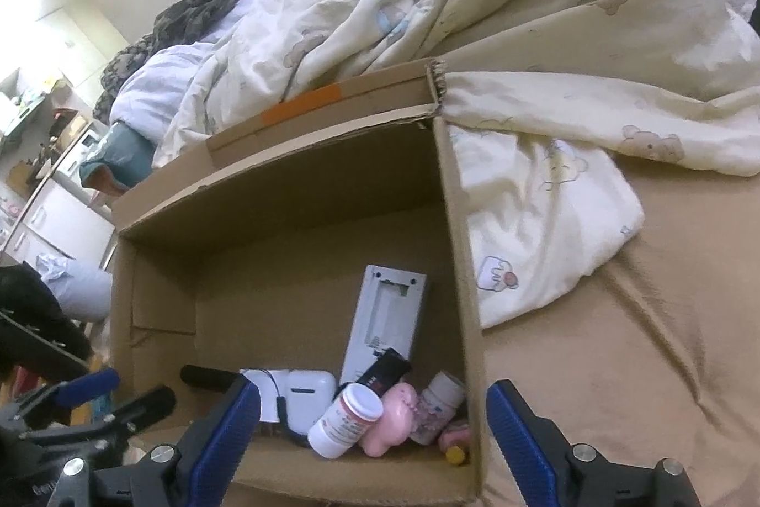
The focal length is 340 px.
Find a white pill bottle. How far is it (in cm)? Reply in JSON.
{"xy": [347, 419], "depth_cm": 18.9}
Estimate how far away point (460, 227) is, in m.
0.147
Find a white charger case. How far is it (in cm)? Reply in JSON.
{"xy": [312, 392], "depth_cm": 24.4}
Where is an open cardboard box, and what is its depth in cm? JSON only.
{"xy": [290, 187], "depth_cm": 21.7}
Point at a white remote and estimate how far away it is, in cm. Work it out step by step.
Location: (383, 320)
Endpoints: (353, 322), (415, 336)
Span in the image = sqrt((415 - 353)^2 + (336 - 322)^2) = 64 px
Real span ≈ 4.5 cm
Depth = focal length * real span / span in the image = 340 * 4.5 / 64 = 23.9 cm
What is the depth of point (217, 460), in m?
0.076
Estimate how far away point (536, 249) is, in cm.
23.1
